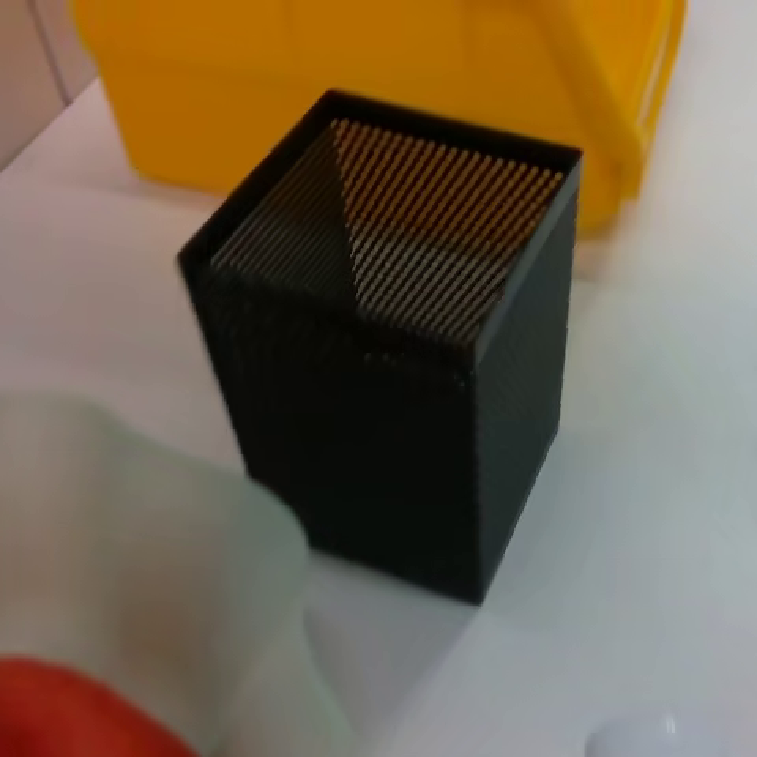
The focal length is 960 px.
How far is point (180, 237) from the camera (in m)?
0.387
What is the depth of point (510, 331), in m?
0.218
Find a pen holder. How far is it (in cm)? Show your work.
Position in the image: (380, 279)
Endpoints: (320, 547), (422, 116)
Apparent span = sqrt((422 - 320)^2 + (547 - 116)^2) = 443 px
Actual span: about 12.7 cm
Distance = focal length * actual span / apparent span = 960 * 12.7 / 443 = 27.5 cm
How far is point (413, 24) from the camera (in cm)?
31.2
